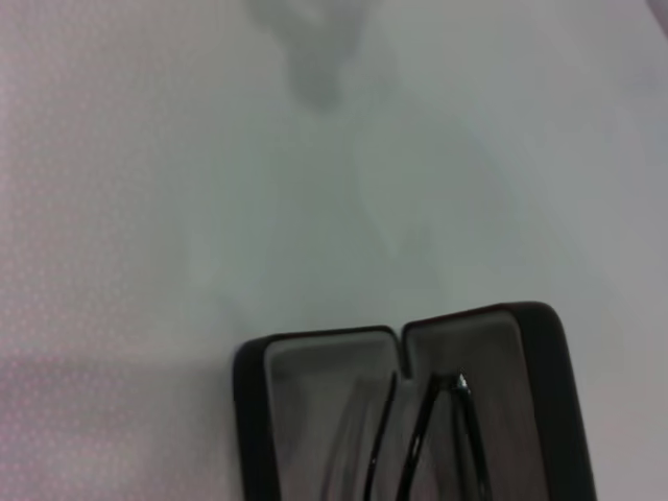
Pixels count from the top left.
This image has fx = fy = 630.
For the log: distance between the spot at pixel 1,342 and the spot at pixel 281,145 in cm? Digits only.
11.4

i need the depth for the spot at pixel 6,91
Report lengths in cm. Digits only.
16.7

What's the depth of the spot at pixel 210,42 in this frame in cm? Digits only.
21.6

How far away does the spot at pixel 259,175 sit from the point where this was shot in cm? Digits only.
22.0

